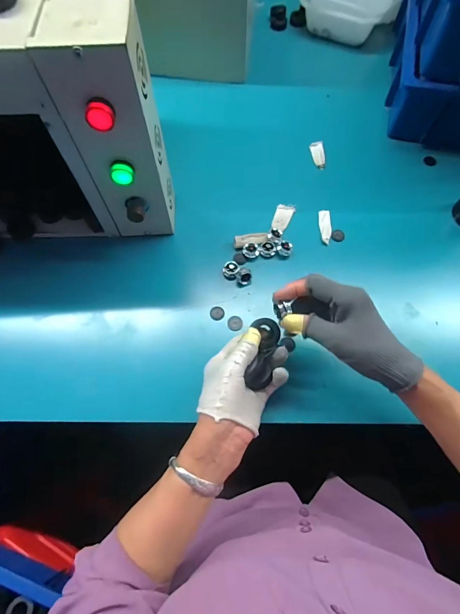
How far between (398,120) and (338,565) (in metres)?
0.670

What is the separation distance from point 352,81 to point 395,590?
807 mm

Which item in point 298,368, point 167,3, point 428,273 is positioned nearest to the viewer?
point 298,368

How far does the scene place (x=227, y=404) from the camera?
34.0 centimetres

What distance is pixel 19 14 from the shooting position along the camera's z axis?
0.299 m

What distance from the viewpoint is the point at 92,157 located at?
387 millimetres

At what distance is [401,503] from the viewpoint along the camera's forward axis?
1.704 ft

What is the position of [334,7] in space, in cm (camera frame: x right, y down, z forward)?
(21.9, -62.8, 67.7)

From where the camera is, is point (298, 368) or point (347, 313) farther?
point (298, 368)

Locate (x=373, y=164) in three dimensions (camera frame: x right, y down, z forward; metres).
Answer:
(0.288, -0.286, 0.650)

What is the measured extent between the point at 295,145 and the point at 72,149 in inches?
19.22

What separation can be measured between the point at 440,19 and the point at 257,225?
43.0 centimetres

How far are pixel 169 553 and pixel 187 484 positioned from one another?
6.6cm

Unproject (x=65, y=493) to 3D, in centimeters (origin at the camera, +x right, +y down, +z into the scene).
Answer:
(-43.2, 48.9, 85.0)

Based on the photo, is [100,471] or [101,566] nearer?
[101,566]

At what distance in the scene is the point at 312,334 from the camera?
1.152ft

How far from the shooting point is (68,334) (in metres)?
0.467

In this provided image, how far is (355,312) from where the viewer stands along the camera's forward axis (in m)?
0.338

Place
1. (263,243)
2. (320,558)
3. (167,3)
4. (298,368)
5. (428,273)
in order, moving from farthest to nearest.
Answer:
(428,273) → (167,3) → (263,243) → (298,368) → (320,558)

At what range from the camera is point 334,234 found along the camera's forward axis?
0.531m

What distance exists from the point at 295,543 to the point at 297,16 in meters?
0.993

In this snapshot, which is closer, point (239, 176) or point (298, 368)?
point (298, 368)

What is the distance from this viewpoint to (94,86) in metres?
0.310
